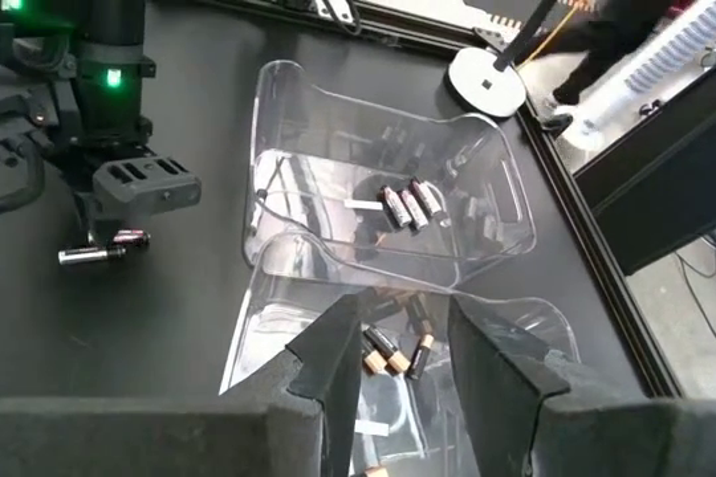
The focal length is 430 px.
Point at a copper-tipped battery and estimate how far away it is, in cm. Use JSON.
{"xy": [398, 362], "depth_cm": 36.1}
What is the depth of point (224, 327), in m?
0.35
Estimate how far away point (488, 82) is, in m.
0.66
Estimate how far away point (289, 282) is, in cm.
34.1
